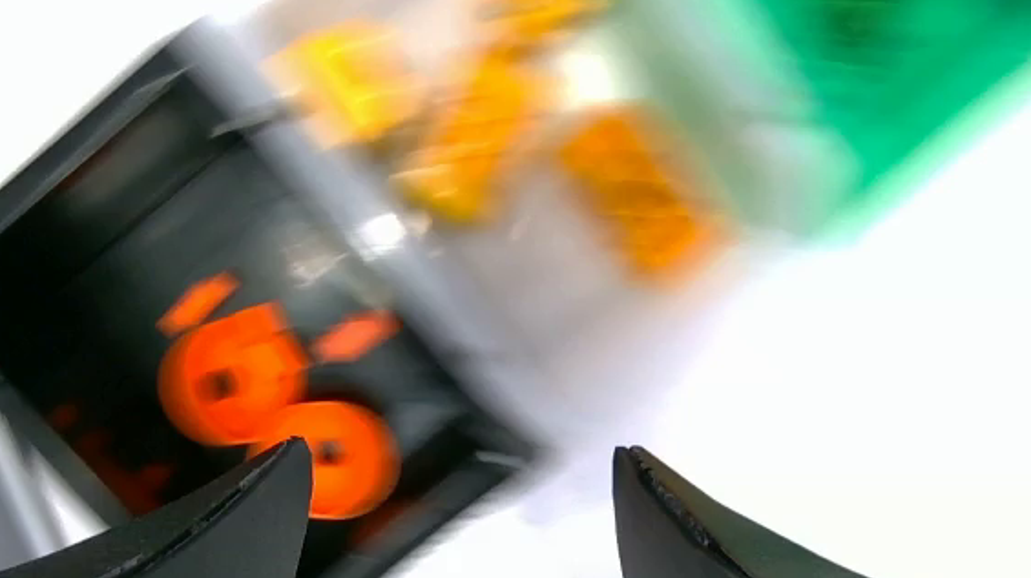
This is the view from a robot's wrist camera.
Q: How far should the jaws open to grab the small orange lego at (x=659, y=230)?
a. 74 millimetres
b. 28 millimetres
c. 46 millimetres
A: b. 28 millimetres
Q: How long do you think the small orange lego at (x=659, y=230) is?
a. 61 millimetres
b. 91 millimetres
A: a. 61 millimetres
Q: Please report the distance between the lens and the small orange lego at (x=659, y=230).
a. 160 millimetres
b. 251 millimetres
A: b. 251 millimetres
